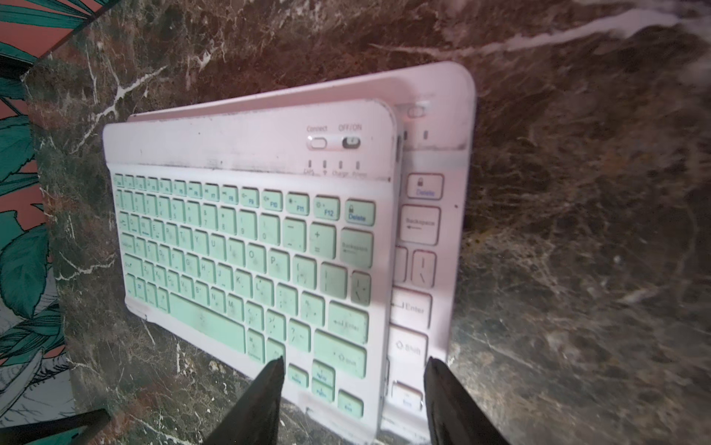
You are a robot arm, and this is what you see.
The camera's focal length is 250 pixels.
[request] How far are the point at (373, 324) and the top keypad at (247, 247) from each other in cm?
[reply] 7.8
[request] Please report the distance between the lens and the point at (200, 37). Report lengths in cm.
[reply] 22.1
[request] From the viewpoint of this shot, is the point at (373, 324) under 21 centimetres away?
[reply] Yes
[request] distance camera the top keypad at (247, 247)
Report lengths in cm.
[reply] 13.8
[request] Tell me which of the point at (485, 70) and the point at (76, 19) is more distant from the lens.
[reply] point at (76, 19)
[request] i need the depth for the point at (642, 372)
Report lengths in cm.
[reply] 11.4
